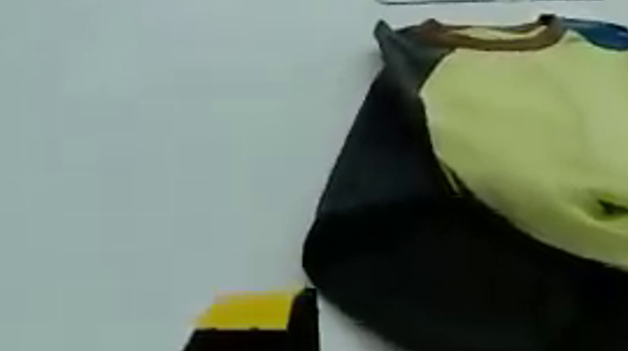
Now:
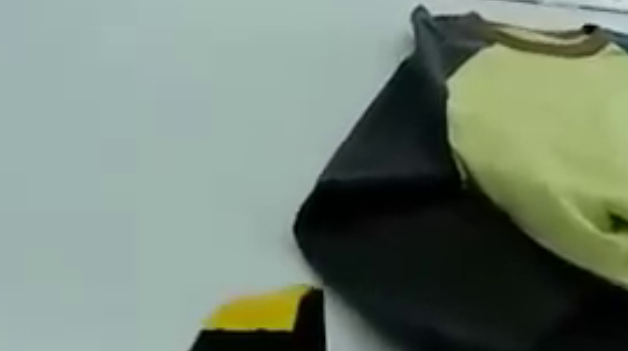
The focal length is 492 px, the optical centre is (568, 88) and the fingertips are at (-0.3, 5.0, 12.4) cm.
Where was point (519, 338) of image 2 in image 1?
[531, 332]
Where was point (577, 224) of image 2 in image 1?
[569, 214]
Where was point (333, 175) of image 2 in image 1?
[330, 204]
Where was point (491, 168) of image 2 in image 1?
[478, 172]
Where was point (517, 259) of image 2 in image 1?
[516, 256]
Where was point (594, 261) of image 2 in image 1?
[590, 249]
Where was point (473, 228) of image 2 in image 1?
[470, 235]
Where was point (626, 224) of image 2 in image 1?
[617, 208]
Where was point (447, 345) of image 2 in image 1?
[464, 349]
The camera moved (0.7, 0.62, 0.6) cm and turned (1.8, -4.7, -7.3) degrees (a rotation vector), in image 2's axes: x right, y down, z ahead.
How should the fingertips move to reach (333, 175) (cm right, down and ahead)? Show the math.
Match in image 1: (330, 204)
Lens distortion: too large to triangulate
Depth by eye ≈ 19.8 cm
Right of the camera ≈ -10.5 cm
Down from the camera ≈ 3.9 cm
Offset = (right, down, depth) − fingertips = (-10.5, 3.9, 19.8) − (-0.3, 5.0, 12.4) = (-10.2, -1.1, 7.4) cm
Would the fingertips close on that exact spot? no
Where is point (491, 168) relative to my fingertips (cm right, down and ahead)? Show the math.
Match in image 1: (478, 172)
Lens distortion: too large to triangulate
Depth by eye ≈ 23.4 cm
Right of the camera = (x − centre x) × depth ÷ focal length = (491 − 568) × 23.4 ÷ 492 = -3.7 cm
Down from the camera = (y − centre y) × depth ÷ focal length = (168 − 88) × 23.4 ÷ 492 = 3.8 cm
Offset = (right, down, depth) − fingertips = (-3.7, 3.8, 23.4) − (-0.3, 5.0, 12.4) = (-3.4, -1.2, 11.0) cm
Would the fingertips close on that exact spot? no
